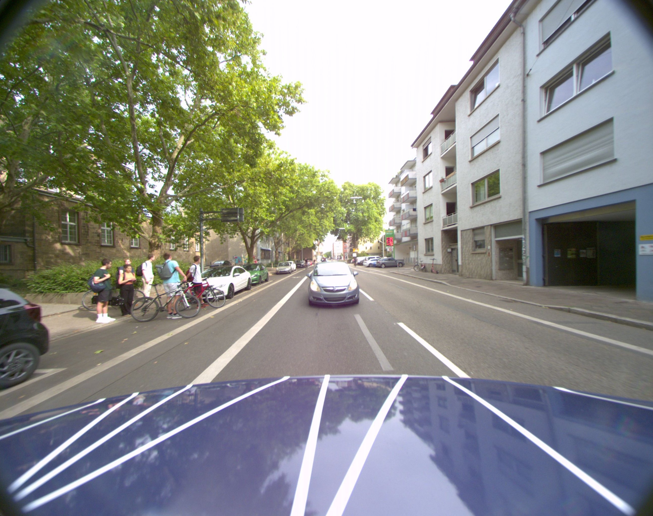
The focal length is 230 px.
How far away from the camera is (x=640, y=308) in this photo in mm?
6585

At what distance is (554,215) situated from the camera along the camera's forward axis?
918 cm

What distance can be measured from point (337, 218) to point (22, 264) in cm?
6476

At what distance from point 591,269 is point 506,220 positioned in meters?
3.76

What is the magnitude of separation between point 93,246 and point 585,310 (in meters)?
35.8

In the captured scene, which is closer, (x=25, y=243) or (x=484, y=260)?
(x=484, y=260)

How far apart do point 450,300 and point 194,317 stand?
351 inches

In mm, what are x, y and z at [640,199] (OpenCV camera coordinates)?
(9089, -1778, 6669)

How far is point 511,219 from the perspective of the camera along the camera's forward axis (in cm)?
1124

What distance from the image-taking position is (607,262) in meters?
10.3

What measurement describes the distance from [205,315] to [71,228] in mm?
25101

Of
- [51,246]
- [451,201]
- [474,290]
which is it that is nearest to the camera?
[474,290]

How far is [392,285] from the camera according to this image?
13.9 m

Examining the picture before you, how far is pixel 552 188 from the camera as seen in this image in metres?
9.22

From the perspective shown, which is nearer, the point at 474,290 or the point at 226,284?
the point at 226,284

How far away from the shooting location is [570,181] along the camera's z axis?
8540mm

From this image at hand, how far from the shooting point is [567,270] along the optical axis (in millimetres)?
9974

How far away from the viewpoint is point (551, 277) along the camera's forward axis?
33.2 feet

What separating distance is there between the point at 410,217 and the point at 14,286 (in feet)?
126

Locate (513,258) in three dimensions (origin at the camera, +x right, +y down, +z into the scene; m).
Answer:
(10.12, -0.11, 12.52)

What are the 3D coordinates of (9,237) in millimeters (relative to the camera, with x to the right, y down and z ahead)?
(-25274, -1851, 18237)

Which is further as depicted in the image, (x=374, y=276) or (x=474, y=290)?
(x=374, y=276)

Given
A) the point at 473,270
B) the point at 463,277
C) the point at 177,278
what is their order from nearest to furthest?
the point at 177,278 → the point at 473,270 → the point at 463,277
